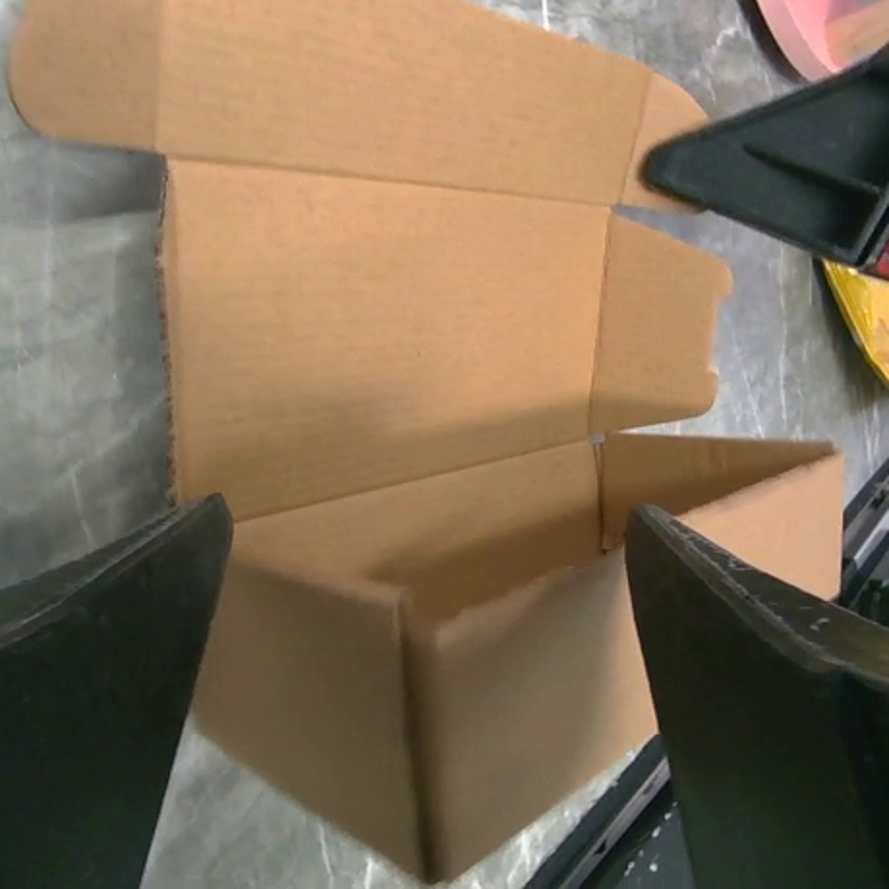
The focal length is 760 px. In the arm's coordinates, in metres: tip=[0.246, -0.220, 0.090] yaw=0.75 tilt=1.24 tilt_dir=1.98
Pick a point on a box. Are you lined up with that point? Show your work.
Box: at (414, 308)
Where the gripper would land, going straight down: (244, 539)
Offset right in the image ≈ 0.040 m
Offset up in the image ≈ 0.071 m
Image right, in the arm's axes = (cos(yaw), sin(yaw)) = (cos(0.75), sin(0.75)) = (0.732, 0.682)
Image up, in the arm's axes = (-sin(yaw), cos(yaw)) = (-0.682, 0.732)
Move = offset right * image right + offset up * image up = 0.040 * (0.732, 0.682) + 0.071 * (-0.682, 0.732) = (-0.019, 0.079) m
Target = tip + move = (0.246, -0.220) + (-0.019, 0.079) = (0.227, -0.141) m
Distance to move = sqrt((-0.019)^2 + 0.079^2) = 0.081 m
Lined up (within 0.02 m)? 0.081 >= 0.02, so no
